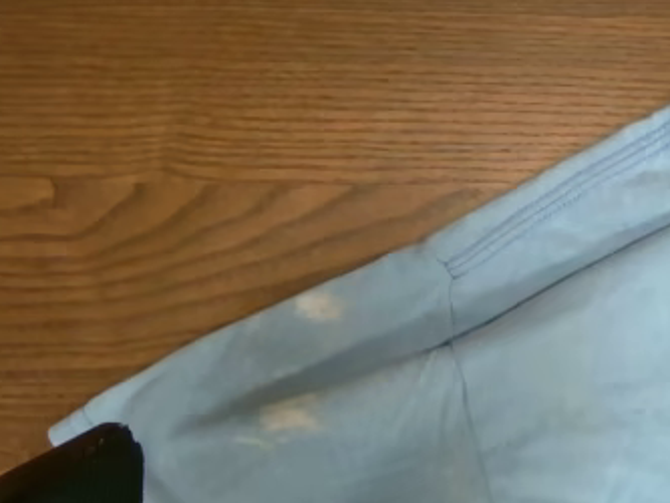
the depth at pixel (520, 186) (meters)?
0.283 m.

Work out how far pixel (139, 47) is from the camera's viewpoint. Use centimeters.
31.3 cm.

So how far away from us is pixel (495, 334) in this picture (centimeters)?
27.9 cm.

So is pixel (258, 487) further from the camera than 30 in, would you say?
No.

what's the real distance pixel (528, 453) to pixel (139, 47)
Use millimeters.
250 mm.

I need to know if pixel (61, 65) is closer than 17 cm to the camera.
No.

